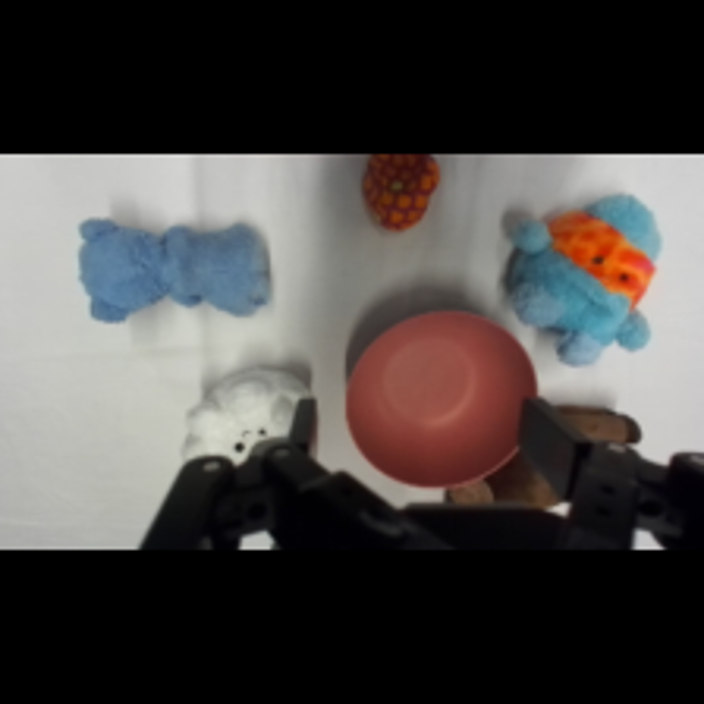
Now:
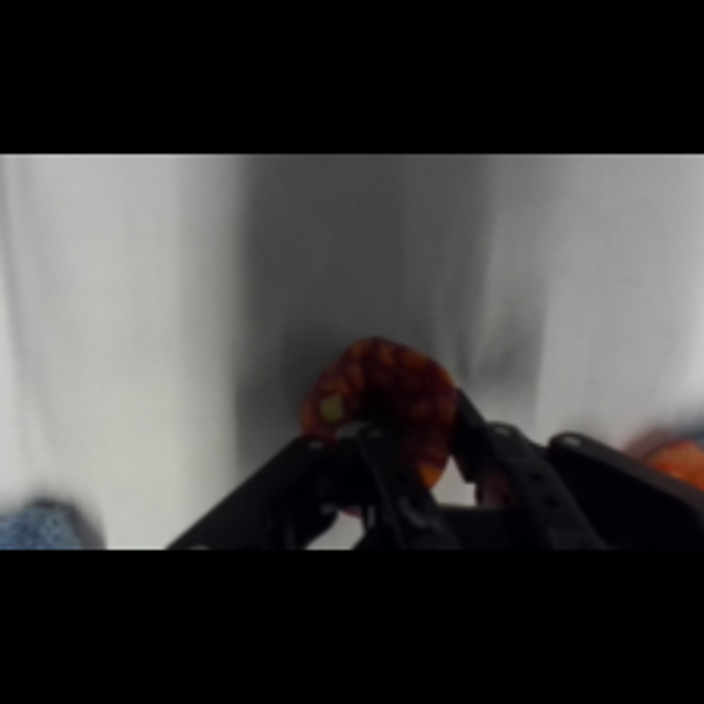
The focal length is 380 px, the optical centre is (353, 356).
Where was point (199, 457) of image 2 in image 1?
[319, 207]
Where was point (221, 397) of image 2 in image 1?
[331, 175]
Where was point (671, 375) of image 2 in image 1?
[571, 177]
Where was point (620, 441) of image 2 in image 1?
[539, 215]
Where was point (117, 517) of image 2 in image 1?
[278, 237]
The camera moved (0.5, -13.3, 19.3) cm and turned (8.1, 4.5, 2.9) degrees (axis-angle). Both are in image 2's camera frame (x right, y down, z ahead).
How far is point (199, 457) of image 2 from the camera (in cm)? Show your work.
Match in image 1: (319, 207)
Lens distortion: small
Corrected for the turn = (319, 207) rotated by (-8.1, -4.5, -2.9) degrees = (285, 267)
Shift in y = 267 - 457 = -190 px
Pixels from centre = 267 - 356 = -89 px
Depth = (focal length · move down - pixels from centre · move ahead) / shift = (380 · (-13.3) - (-89) · 19.3) / (-190) = (-5054 - (-1717.7)) / (-190) = -3336.3 / (-190) = 17.6 cm
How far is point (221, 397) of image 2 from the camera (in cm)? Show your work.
Match in image 1: (331, 175)
Lens distortion: small
Corrected for the turn = (331, 175) rotated by (-8.1, -4.5, -2.9) degrees = (295, 238)
Shift in y = 238 - 397 = -159 px
Pixels from centre = 238 - 356 = -118 px
Depth = (focal length · move down - pixels from centre · move ahead) / shift = (380 · (-13.3) - (-118) · 19.3) / (-159) = (-5054 - (-2277.4)) / (-159) = -2776.6 / (-159) = 17.5 cm
